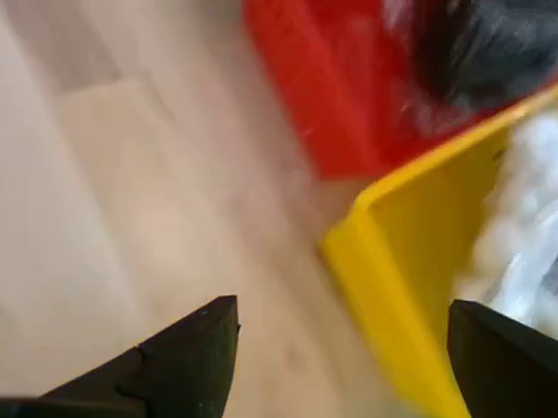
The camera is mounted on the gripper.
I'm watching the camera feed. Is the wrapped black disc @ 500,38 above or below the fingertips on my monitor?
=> above
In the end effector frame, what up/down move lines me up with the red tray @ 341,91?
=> up by 2.0 inches
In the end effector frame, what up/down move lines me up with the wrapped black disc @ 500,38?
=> up by 2.9 inches
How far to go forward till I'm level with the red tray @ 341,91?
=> 2.7 inches
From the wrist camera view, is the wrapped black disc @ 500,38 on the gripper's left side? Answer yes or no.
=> no
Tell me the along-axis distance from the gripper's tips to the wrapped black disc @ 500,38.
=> 4.9 inches
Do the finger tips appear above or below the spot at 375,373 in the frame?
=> above
